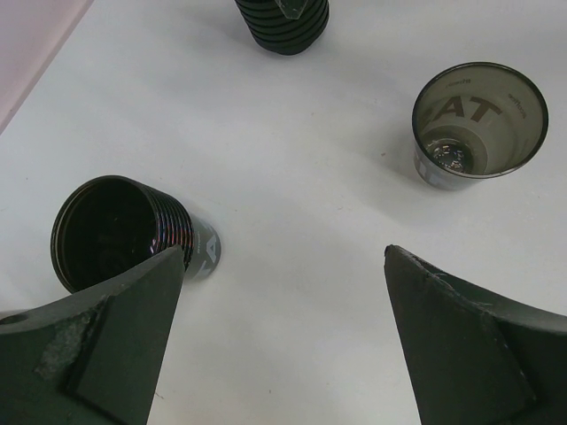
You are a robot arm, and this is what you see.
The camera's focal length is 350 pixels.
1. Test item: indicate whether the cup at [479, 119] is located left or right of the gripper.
right
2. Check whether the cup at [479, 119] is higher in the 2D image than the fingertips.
yes
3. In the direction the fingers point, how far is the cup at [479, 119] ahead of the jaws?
7 in
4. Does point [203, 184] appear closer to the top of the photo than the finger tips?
yes
